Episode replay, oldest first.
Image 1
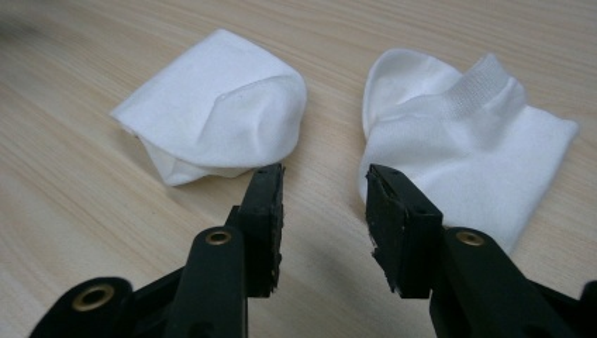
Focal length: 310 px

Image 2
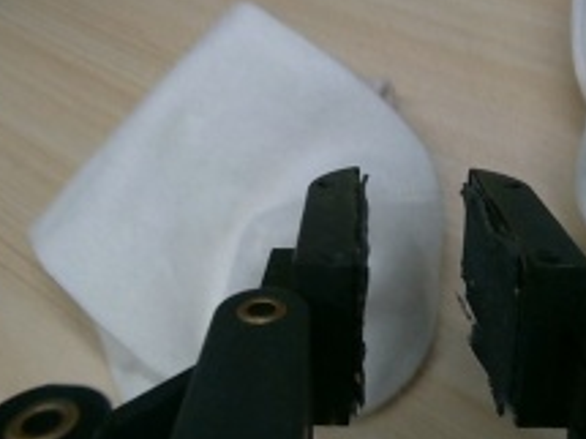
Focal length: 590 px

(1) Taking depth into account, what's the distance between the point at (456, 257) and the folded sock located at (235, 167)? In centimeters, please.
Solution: Straight line: 5.7 cm.
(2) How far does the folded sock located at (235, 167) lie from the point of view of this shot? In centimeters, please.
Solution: Estimated at 14.8 cm.
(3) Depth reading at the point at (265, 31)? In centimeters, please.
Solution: 16.1 cm, roughly.
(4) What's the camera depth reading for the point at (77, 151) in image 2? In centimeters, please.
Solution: About 18.0 cm from the camera.
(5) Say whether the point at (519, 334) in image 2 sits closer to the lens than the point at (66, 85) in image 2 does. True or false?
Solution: true
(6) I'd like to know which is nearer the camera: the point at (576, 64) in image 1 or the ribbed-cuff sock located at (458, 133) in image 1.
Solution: The ribbed-cuff sock located at (458, 133) in image 1 sits closer.
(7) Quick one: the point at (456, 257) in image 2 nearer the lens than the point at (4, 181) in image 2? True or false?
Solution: true
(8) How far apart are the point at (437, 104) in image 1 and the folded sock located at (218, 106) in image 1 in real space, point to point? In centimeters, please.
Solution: approx 10.4 cm
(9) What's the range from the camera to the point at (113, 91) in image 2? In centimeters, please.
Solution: About 18.7 cm.
